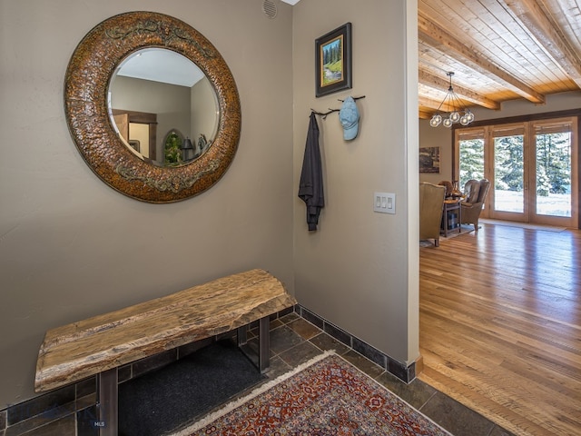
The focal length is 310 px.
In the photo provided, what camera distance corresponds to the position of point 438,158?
28.8ft

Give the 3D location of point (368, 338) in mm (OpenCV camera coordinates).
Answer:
(534, 827, 2143)

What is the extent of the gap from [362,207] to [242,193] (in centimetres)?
90

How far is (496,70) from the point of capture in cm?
481

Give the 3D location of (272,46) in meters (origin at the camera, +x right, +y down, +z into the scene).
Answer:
(-0.14, -1.36, 2.48)

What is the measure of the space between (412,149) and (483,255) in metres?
3.56

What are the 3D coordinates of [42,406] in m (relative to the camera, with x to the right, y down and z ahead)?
(-1.35, 1.03, 1.70)

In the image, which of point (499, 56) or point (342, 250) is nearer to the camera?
point (342, 250)

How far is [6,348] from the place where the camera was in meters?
1.61

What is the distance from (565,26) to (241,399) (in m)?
5.11

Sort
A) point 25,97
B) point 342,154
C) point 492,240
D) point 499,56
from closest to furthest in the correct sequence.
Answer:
point 25,97 → point 342,154 → point 499,56 → point 492,240

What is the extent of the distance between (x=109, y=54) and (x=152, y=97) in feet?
0.99

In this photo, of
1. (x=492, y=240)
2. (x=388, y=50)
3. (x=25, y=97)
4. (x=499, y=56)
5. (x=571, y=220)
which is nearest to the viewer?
(x=25, y=97)

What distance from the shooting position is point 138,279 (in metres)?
1.97

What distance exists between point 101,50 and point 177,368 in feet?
6.45

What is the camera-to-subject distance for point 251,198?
95.8 inches

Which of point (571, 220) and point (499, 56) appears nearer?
point (499, 56)

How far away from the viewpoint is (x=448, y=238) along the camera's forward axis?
5695mm

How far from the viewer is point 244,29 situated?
2.31 metres

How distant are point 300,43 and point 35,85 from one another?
1831 mm

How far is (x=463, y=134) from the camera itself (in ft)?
27.0

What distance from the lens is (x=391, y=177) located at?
6.23 feet
